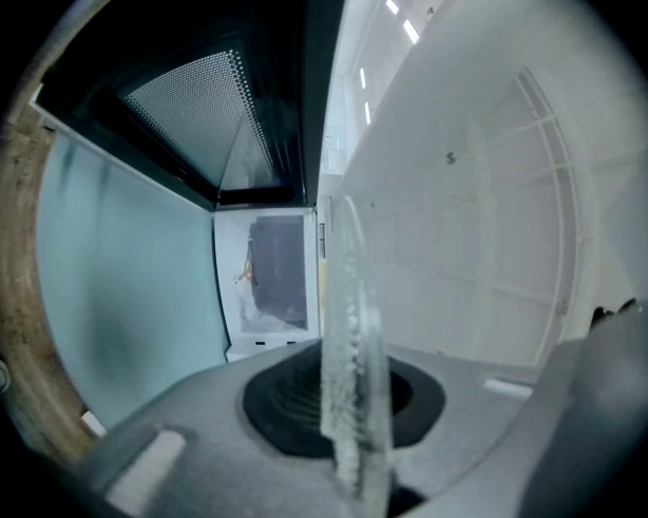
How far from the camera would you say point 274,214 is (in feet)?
1.14

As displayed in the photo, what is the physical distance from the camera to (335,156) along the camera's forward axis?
518.5 centimetres

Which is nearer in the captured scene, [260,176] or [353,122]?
[260,176]

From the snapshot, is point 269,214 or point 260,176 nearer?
point 260,176

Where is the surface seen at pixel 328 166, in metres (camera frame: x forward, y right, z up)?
(5.261, 0.145, 3.341)

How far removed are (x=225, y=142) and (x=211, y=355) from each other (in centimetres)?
40.9

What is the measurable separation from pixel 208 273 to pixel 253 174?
9.91 inches

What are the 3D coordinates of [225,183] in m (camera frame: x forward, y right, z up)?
(0.225, -0.162, 0.123)

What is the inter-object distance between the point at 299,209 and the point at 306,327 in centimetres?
27.9

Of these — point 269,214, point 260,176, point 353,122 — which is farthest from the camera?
point 353,122

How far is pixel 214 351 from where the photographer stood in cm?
31.0

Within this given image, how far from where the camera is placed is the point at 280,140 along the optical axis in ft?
0.45

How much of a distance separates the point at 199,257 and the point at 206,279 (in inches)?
2.00

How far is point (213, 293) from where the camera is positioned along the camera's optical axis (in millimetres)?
337

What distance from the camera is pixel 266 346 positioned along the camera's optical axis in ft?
1.18

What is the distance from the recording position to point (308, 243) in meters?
0.34

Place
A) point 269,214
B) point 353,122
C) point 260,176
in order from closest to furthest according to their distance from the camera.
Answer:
point 260,176 → point 269,214 → point 353,122

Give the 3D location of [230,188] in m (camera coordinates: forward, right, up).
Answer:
(0.246, -0.164, 0.123)

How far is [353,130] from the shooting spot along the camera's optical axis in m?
4.90

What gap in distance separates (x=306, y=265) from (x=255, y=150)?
24.0 centimetres

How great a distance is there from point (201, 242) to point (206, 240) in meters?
0.02

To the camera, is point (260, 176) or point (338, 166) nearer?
point (260, 176)

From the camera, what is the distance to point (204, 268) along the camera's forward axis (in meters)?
0.31
